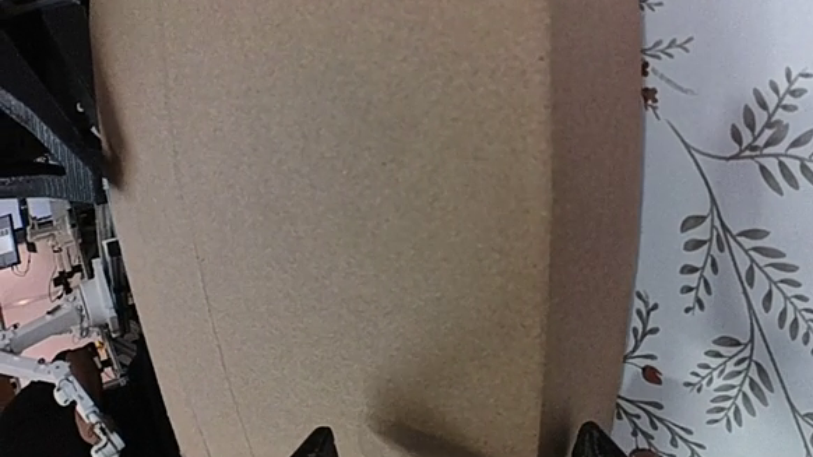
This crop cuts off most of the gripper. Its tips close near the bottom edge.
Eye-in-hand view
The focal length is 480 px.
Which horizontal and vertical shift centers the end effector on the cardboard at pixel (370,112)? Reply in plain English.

1.5 centimetres to the left and 6.8 centimetres up should do it.

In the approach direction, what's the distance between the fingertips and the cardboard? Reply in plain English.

I'd say 1.7 centimetres.

